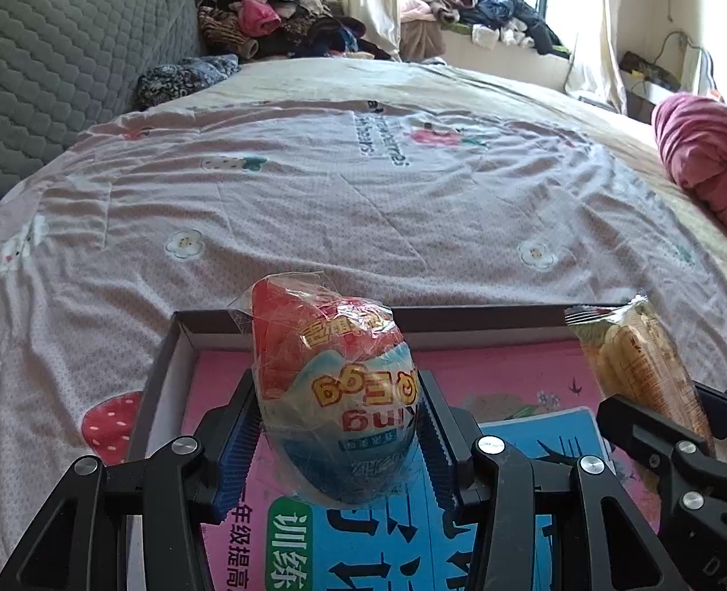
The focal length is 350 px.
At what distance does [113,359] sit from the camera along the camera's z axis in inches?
6.78

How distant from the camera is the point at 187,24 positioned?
0.877 m

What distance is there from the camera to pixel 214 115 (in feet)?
1.510

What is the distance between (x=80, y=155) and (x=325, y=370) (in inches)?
21.85

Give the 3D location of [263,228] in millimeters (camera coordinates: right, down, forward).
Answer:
(-76, -51, 257)

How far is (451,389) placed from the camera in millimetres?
180

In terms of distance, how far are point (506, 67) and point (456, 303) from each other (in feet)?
8.648

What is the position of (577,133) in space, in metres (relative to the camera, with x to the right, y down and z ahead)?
(0.433, -0.316, 0.552)

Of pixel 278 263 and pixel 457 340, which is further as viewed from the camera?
pixel 278 263

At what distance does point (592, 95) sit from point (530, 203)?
2.548m

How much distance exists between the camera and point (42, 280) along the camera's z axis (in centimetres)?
20.5

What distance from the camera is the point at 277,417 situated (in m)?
0.090

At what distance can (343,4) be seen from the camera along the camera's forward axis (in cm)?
156.2

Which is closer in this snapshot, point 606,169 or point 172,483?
point 172,483

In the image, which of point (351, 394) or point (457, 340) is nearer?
point (351, 394)

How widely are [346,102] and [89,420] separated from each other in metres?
0.544

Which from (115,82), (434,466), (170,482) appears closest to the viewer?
(170,482)

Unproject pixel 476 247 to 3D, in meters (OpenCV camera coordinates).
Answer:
(0.086, -0.036, 0.256)

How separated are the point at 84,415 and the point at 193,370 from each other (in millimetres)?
76

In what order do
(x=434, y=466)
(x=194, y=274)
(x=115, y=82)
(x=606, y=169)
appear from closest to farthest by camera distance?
(x=434, y=466) < (x=194, y=274) < (x=606, y=169) < (x=115, y=82)

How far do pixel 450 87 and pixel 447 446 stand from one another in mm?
949

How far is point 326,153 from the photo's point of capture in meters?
0.366

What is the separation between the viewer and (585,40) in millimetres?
1682
